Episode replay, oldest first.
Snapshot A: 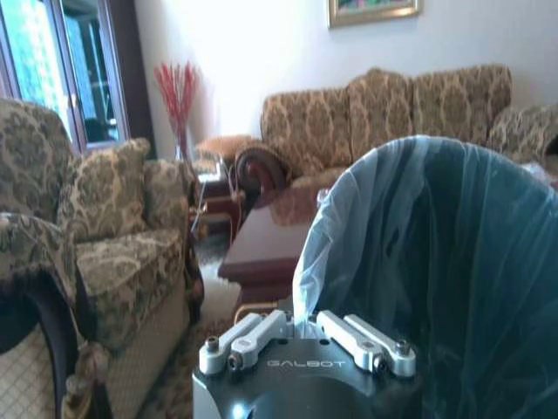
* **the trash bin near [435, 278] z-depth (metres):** 0.24
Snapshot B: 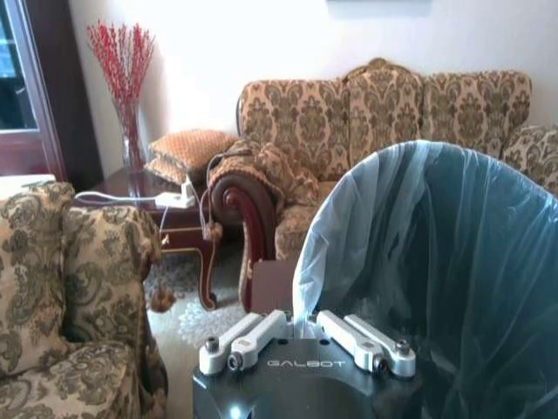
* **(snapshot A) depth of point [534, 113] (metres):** 2.01
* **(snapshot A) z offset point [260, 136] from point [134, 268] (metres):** 1.89
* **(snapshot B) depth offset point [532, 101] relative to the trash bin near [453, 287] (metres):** 2.15
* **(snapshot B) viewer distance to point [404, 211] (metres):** 0.25
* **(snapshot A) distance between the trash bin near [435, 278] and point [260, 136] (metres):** 2.77
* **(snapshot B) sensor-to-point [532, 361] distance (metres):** 0.22
